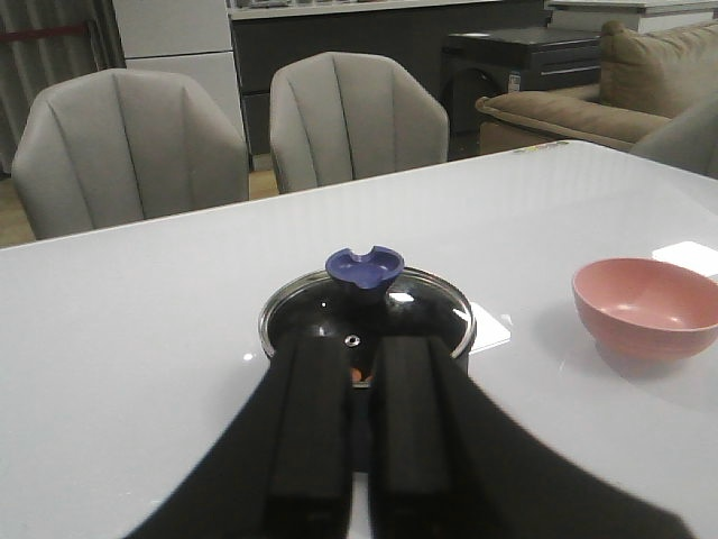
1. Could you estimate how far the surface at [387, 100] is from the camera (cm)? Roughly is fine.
Somewhere near 144cm.
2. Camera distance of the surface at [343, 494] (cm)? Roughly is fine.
The surface at [343, 494] sits about 7cm away.
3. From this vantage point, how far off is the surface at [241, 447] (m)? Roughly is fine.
0.08m.
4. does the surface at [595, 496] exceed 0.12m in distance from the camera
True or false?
false
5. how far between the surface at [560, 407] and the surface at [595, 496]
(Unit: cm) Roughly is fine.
roughly 44cm
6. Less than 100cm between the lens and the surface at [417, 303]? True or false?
true
